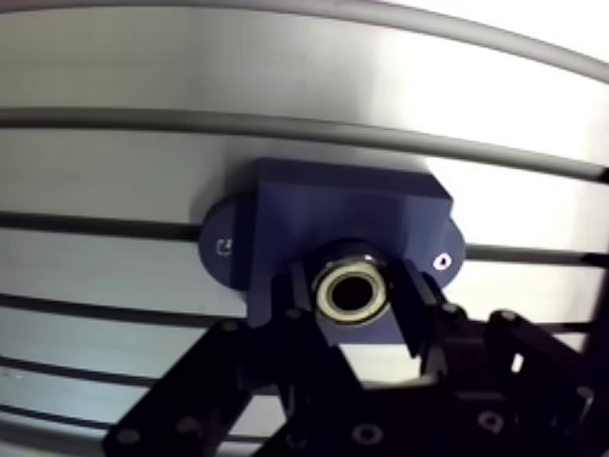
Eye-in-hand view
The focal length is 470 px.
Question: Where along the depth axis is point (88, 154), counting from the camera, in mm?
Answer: Close to 175 mm.

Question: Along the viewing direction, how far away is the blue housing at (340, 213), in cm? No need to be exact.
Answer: 17 cm.

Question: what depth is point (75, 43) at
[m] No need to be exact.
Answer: 0.15 m, roughly.

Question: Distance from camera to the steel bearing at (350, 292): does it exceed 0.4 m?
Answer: Nope.

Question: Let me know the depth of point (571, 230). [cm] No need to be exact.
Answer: It's 22 cm away.

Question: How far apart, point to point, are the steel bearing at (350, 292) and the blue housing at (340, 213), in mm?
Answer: roughly 32 mm

